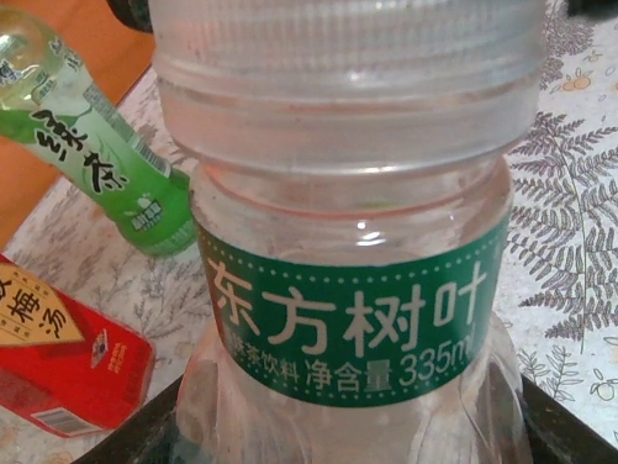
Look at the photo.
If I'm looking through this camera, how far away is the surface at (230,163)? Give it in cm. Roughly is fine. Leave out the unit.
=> 7
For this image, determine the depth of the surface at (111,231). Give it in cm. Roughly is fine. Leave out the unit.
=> 44
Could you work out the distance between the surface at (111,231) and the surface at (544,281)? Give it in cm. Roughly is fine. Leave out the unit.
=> 36
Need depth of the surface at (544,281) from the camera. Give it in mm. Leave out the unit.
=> 225
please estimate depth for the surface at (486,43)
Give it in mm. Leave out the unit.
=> 60
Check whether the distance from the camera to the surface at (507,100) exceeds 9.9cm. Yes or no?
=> no
